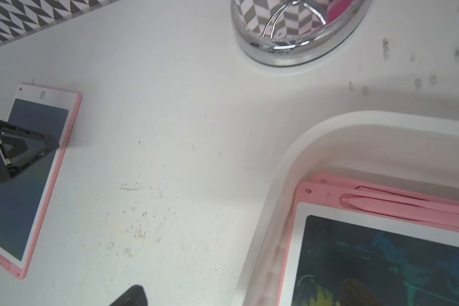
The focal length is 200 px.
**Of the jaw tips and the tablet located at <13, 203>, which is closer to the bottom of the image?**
The jaw tips are nearer the bottom of the image than the tablet located at <13, 203>.

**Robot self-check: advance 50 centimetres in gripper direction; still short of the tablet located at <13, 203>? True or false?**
False.

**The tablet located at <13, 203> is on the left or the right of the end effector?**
Left for the tablet located at <13, 203>.

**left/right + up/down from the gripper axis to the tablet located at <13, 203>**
Shift 35.2 centimetres to the left and 9.7 centimetres down.

